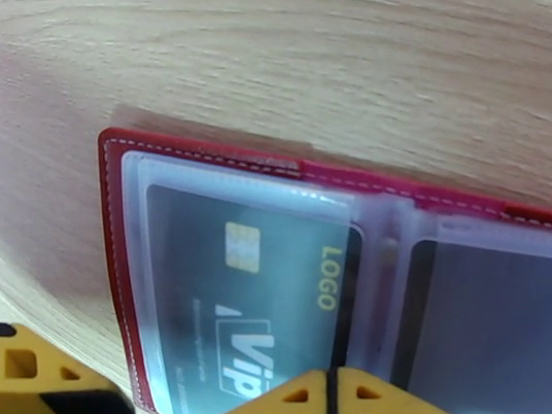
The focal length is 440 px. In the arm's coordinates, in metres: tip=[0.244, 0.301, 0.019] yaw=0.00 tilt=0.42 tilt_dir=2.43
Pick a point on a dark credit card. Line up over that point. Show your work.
Dark credit card: pixel (254, 284)
Where the gripper would land: (352, 357)
Offset right in the image ≈ -0.020 m
Offset up in the image ≈ 0.023 m
Image right, in the arm's axes = (cos(yaw), sin(yaw)) = (cos(0.00), sin(0.00)) = (1.000, 0.000)
Image up, in the arm's axes = (-sin(yaw), cos(yaw)) = (0.000, 1.000)
Move = offset right × image right + offset up × image up = -0.020 × (1.000, 0.000) + 0.023 × (0.000, 1.000) = (-0.020, 0.023) m
Goal = tip + move = (0.244, 0.301) + (-0.020, 0.023) = (0.224, 0.324) m
Distance to move = √((-0.020)² + 0.023²) = 0.030 m
Lined up already (within 0.02 m)? 0.030 ≥ 0.02, so no
